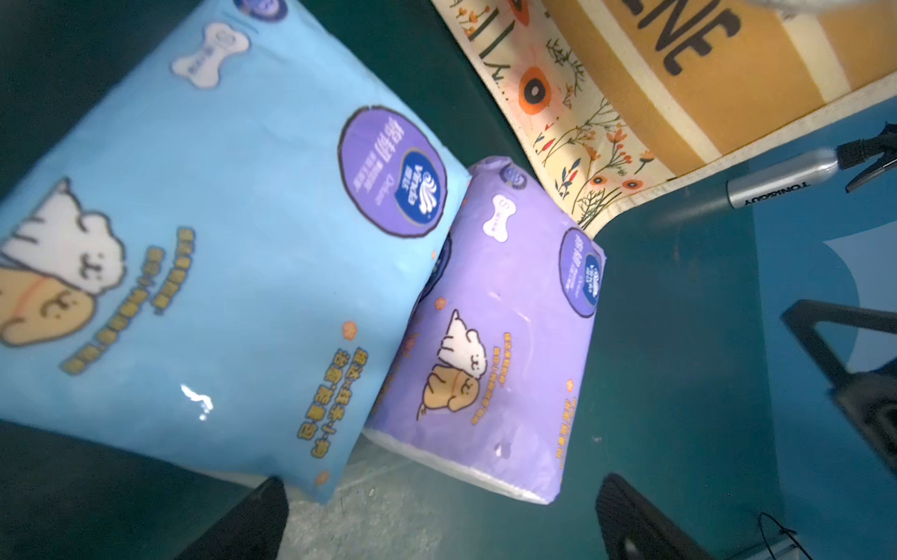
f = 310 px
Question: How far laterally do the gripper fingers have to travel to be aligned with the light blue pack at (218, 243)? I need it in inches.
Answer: 2.3 left

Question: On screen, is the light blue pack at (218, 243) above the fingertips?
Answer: yes

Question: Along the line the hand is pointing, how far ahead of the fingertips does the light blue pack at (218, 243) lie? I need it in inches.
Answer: 0.6

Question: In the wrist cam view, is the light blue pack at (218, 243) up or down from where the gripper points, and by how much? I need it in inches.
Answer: 2.4 up

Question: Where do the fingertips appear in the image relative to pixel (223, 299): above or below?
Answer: below

